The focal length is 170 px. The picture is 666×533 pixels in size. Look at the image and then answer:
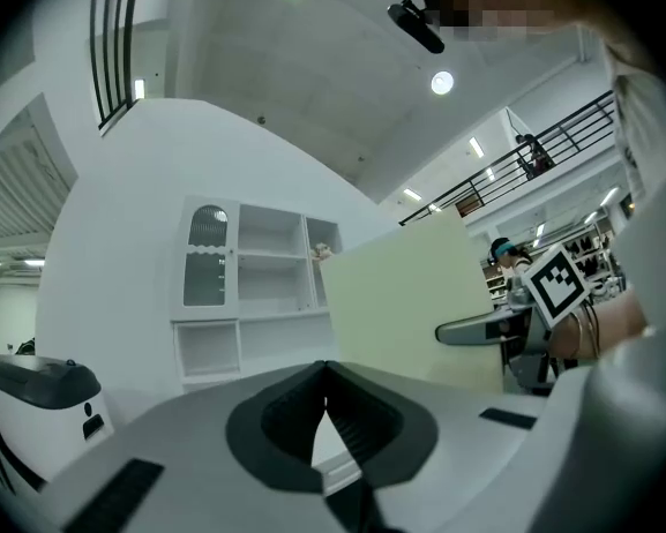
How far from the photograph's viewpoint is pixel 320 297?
4.032ft

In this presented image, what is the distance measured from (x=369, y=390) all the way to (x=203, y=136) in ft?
6.479

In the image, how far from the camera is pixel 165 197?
804mm

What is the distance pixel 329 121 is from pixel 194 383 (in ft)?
17.076

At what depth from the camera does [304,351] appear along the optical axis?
3.368 feet

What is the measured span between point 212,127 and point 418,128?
16.023 feet

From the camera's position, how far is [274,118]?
3.289 meters

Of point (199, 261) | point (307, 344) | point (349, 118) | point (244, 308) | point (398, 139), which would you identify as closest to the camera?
point (199, 261)

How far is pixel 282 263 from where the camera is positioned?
0.995 meters

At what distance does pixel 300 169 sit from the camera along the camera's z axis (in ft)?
5.244

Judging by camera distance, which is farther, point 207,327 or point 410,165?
point 410,165

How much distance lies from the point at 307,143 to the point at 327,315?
180.22 inches

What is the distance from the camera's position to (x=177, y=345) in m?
0.512

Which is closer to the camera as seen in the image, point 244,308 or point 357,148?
point 244,308

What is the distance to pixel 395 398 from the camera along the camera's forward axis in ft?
0.201

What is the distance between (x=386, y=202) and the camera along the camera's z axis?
534.4 centimetres

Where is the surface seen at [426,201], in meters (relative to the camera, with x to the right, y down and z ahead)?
(3.431, -2.400, 5.851)

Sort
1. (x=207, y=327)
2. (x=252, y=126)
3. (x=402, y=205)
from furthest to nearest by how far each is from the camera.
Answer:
1. (x=402, y=205)
2. (x=252, y=126)
3. (x=207, y=327)

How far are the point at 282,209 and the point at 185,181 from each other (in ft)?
2.494

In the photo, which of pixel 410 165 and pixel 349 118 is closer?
pixel 349 118

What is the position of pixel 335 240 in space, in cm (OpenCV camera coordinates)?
(1.7, -18.3, 121.9)

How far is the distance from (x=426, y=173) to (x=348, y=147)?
2587mm

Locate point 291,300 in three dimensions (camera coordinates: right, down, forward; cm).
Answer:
(-26.6, 21.9, 108.3)
